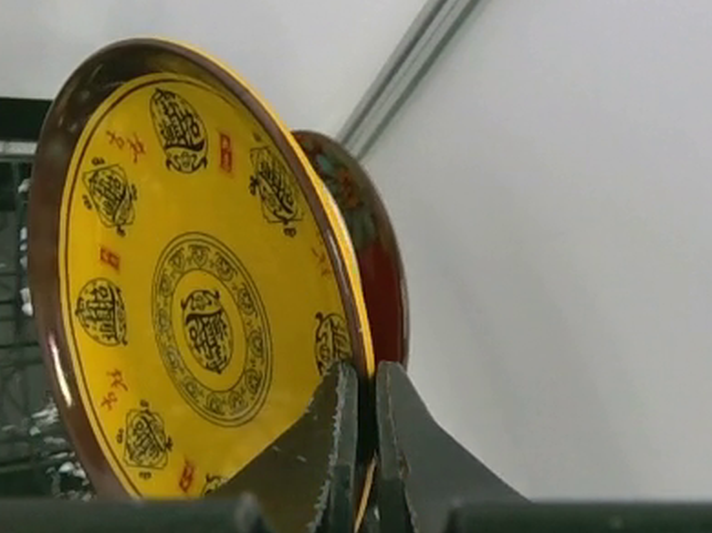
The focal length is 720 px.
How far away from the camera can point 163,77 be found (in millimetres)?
177

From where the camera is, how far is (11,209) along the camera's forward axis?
22.91 inches

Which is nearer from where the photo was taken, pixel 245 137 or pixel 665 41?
pixel 245 137

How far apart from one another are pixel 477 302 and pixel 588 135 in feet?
0.543

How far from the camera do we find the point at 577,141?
0.494 meters

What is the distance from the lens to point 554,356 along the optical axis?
20.46 inches

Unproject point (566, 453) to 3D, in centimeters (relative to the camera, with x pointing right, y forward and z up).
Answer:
(15.4, 51.3, -13.6)

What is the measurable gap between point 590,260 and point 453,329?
0.155m

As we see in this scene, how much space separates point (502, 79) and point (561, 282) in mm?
163

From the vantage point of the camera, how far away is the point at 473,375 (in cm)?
59.2

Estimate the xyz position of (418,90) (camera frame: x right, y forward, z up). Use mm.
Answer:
(56, 636, 156)

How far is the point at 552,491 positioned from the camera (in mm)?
525

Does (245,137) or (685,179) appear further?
(685,179)

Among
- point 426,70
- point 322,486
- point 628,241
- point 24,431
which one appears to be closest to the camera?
point 322,486

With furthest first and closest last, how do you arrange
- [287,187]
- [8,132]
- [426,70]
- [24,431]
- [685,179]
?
[426,70] → [8,132] → [24,431] → [685,179] → [287,187]

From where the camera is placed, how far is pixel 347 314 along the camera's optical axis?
0.451 feet

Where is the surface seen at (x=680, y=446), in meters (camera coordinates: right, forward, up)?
(0.203, 0.438, -0.113)

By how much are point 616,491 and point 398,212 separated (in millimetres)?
311

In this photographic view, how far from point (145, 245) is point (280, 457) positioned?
12.5 centimetres

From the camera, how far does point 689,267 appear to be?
42.8 centimetres

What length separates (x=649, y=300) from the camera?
0.453 metres

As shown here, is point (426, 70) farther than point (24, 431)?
Yes

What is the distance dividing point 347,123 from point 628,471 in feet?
1.333
